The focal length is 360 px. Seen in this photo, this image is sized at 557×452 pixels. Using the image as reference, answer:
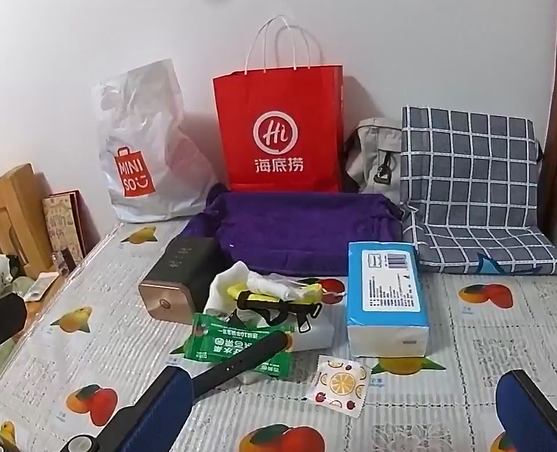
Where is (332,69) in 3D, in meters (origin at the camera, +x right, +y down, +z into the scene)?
(0.086, -0.280, 0.591)

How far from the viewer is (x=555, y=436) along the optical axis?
0.054 meters

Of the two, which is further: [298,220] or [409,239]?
[298,220]

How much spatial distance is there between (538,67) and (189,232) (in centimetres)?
79.6

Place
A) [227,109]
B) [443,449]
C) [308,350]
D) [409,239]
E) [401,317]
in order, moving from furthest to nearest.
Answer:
[227,109] → [409,239] → [308,350] → [401,317] → [443,449]

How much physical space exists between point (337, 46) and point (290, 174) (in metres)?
0.290

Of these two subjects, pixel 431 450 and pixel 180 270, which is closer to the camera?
pixel 431 450

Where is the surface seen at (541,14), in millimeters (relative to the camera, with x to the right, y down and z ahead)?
(527, -491, 515)

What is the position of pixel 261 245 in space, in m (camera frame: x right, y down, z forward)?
(-0.029, 0.033, 0.605)

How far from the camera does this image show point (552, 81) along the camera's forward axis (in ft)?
1.895

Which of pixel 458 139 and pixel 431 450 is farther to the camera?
pixel 458 139

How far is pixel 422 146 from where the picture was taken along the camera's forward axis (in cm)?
56.0

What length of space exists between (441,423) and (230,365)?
0.229 meters

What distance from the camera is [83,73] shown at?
0.800 meters

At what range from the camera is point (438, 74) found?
65.1 centimetres

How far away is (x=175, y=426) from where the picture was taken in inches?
3.61

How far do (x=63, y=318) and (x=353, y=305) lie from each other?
467 millimetres

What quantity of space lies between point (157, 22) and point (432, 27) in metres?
0.605

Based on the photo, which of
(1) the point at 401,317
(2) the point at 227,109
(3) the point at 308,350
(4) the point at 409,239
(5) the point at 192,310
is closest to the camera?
(1) the point at 401,317

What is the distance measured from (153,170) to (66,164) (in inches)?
20.25

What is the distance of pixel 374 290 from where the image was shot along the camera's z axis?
0.394m

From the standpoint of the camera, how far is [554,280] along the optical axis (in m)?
0.438

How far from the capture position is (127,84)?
574 mm
